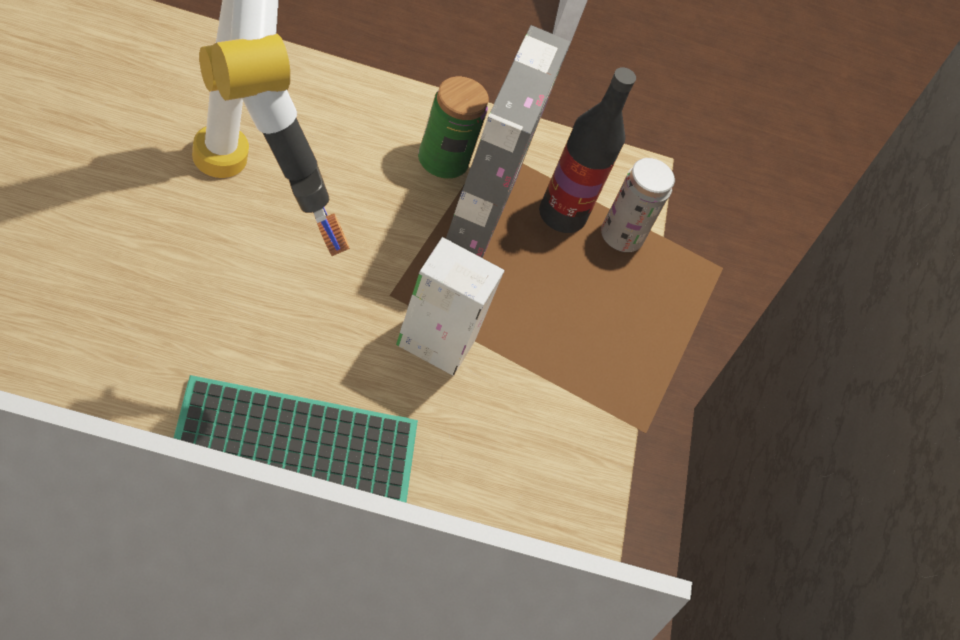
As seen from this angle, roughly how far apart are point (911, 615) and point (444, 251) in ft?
2.334

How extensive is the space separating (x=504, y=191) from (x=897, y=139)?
0.639 metres

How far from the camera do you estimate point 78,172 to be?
1867 mm

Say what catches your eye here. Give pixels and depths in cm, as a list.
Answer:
- jar (453, 127): 191.4 cm
- keyboard (301, 435): 170.0 cm

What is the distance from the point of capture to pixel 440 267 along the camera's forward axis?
66.83 inches

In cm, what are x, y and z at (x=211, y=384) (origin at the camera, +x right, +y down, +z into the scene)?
(-34.4, 8.3, 171.1)

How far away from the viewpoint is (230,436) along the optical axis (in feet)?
5.499

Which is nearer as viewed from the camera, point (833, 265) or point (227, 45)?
point (227, 45)

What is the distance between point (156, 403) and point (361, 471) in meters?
0.275

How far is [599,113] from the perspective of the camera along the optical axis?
72.21 inches

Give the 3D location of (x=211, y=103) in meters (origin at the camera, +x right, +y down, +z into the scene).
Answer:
(-0.367, -0.296, 1.822)

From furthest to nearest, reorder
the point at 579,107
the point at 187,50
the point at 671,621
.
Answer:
the point at 579,107, the point at 671,621, the point at 187,50

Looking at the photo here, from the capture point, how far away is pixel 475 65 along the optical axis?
312.2cm

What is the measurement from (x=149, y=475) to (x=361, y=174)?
0.704 metres

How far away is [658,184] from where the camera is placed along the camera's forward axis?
1.903m

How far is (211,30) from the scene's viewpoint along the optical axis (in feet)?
6.798

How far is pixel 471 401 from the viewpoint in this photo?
180.6 cm

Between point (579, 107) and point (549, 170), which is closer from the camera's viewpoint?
point (549, 170)
